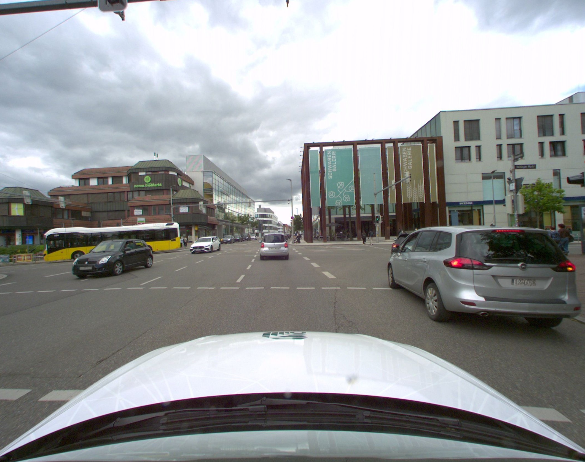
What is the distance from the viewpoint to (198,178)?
62.5 metres

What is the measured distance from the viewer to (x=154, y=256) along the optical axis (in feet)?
44.8

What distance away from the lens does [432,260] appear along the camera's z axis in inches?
189

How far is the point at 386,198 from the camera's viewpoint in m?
34.5

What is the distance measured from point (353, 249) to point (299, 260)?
8.84 meters

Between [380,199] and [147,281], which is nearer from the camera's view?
[147,281]

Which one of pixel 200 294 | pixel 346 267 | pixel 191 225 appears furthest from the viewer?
pixel 191 225

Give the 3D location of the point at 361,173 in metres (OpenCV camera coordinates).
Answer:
(8.76, -7.28, 34.76)

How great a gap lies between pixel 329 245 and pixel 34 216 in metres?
42.4

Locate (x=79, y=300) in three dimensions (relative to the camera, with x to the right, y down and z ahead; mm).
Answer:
(-5087, 1627, 6150)

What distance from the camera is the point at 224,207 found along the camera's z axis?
35420 millimetres

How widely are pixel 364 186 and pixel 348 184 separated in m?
2.06

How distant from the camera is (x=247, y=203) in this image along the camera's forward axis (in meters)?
35.3

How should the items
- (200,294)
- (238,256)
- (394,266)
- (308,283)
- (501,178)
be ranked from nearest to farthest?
(200,294)
(394,266)
(308,283)
(238,256)
(501,178)

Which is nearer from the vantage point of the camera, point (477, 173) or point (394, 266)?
point (394, 266)

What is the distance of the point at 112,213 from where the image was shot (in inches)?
1921

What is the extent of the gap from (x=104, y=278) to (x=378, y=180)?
3178 cm

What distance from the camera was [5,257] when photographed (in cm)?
2926

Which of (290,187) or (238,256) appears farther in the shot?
(290,187)

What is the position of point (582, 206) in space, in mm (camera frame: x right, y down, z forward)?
(15216, -1290, 14790)

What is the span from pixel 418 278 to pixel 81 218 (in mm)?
61560

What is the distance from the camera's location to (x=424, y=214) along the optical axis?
130ft

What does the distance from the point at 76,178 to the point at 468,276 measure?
216 ft
